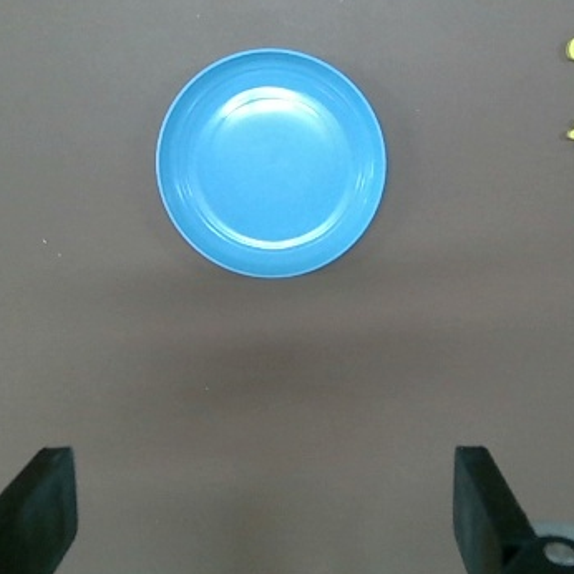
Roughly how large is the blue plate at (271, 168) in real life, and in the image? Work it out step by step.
Actual size: about 19.7 cm
Opposite edges: (156, 163), (385, 163)
Size in pixels = 385 - 156 = 229 px
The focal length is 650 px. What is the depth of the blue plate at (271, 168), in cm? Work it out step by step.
Depth = focal length * actual size / size in pixels = 650 * 19.7 / 229 = 55.9 cm
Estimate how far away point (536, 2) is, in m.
0.562
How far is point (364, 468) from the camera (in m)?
0.621
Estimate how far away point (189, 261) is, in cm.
59.0
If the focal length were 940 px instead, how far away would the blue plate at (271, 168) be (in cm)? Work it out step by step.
Depth = focal length * actual size / size in pixels = 940 * 19.7 / 229 = 80.9 cm
